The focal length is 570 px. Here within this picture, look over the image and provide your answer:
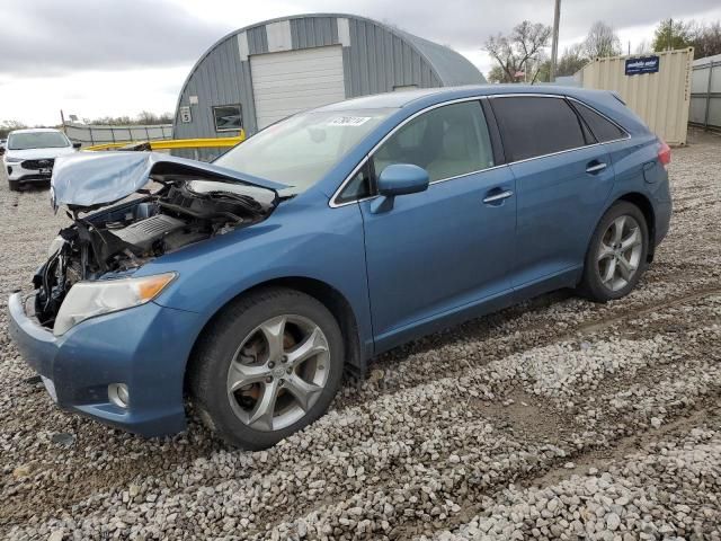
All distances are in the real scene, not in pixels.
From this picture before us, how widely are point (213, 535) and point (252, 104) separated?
718 inches

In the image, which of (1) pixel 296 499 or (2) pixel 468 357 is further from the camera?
(2) pixel 468 357

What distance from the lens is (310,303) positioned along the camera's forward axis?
2.79m

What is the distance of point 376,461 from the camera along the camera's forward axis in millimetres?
2604

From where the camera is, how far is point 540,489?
93.0 inches

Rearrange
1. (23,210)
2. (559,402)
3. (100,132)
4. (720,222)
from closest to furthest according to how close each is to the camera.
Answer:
(559,402) < (720,222) < (23,210) < (100,132)

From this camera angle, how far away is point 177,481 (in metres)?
2.58

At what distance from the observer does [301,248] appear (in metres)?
2.72

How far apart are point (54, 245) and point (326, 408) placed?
1.99 meters

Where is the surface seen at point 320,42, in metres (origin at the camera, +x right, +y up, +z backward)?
(-1.24, 7.07, -17.81)

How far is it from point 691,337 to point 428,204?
1971 millimetres

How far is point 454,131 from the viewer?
11.3 feet

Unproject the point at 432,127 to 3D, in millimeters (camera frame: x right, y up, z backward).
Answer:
(418, 833, -3361)

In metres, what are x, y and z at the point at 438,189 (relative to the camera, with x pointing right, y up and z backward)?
(0.44, 0.45, -3.22)

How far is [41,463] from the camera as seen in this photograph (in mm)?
2781

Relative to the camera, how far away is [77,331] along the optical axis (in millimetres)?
2430

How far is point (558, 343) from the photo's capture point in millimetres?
3713

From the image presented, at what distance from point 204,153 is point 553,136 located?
16.9 m

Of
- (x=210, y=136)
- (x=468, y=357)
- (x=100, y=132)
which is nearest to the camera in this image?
(x=468, y=357)

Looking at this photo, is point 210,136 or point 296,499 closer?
point 296,499

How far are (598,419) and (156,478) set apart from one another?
2.13 metres

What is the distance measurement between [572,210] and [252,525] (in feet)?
9.20

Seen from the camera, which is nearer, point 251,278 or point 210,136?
point 251,278
